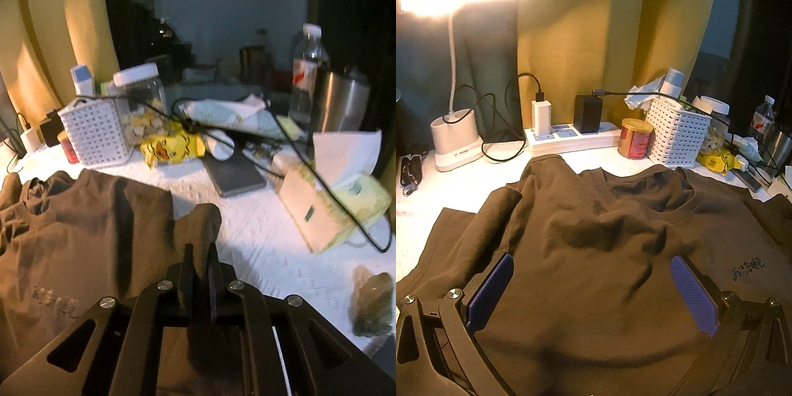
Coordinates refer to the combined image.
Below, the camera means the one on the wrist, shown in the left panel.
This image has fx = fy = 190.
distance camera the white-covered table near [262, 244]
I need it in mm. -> The white-covered table near [262, 244] has a depth from the camera of 174mm.
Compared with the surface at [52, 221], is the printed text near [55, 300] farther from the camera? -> No.
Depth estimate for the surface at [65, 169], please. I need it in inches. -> Relative to the camera, the surface at [65, 169] sits at a depth of 11.7in.
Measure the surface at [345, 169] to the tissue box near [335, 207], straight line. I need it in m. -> Taking depth into account, the surface at [345, 169] and the tissue box near [335, 207] are 0.038m apart.
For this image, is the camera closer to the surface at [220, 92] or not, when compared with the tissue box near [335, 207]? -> No.
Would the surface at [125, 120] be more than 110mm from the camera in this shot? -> Yes.
